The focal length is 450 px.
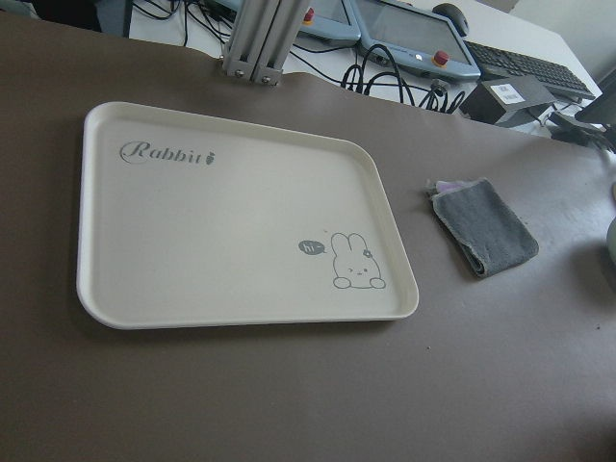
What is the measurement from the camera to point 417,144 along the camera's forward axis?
1.989 feet

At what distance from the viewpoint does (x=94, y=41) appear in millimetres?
463

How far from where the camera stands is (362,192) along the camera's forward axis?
0.508 metres

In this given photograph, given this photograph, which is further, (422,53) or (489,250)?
(422,53)

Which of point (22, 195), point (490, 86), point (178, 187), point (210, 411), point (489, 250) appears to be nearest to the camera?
point (210, 411)

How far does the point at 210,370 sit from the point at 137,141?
0.221 m

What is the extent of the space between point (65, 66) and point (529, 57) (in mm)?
1162

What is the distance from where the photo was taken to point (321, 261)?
43.2 centimetres

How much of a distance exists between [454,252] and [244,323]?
10.94 inches

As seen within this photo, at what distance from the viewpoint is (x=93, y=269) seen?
33.8 centimetres

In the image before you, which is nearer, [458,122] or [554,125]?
[458,122]

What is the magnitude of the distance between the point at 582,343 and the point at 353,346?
1.038 ft

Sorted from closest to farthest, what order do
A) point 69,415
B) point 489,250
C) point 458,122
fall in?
1. point 69,415
2. point 489,250
3. point 458,122

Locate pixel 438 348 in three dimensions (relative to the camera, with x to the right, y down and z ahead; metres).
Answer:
(0.127, 0.113, 0.436)

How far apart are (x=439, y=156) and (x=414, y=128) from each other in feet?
0.174

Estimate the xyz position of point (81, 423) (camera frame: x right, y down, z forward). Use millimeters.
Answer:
(-145, 122, 285)

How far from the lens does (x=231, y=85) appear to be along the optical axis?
51.2 cm

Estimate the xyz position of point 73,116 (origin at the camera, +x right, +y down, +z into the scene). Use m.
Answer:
(-0.212, -0.105, 0.404)

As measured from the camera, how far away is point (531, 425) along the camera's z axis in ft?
1.424

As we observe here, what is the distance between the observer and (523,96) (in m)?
0.920

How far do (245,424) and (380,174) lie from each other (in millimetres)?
329

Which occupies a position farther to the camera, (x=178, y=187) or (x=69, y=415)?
(x=178, y=187)

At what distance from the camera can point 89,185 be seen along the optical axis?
0.369m
